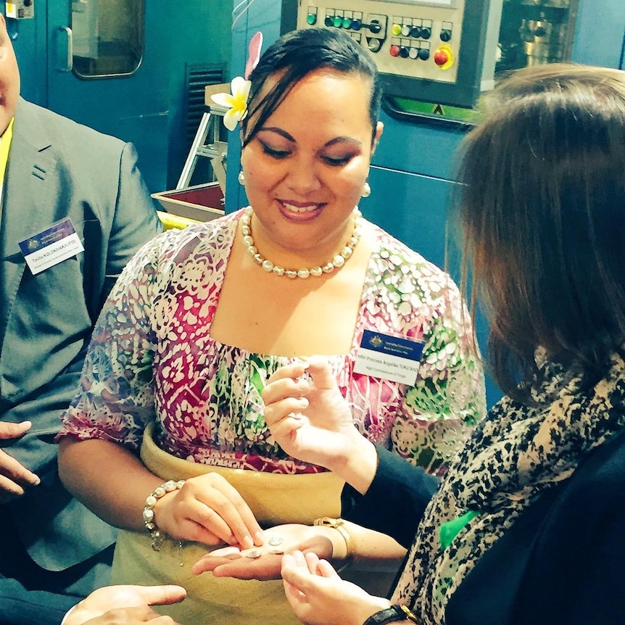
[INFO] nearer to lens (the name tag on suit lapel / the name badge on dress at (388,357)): name badge on dress
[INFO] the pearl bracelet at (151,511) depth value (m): 1.6
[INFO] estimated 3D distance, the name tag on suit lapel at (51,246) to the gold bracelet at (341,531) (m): 0.7
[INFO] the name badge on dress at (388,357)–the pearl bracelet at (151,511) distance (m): 0.3
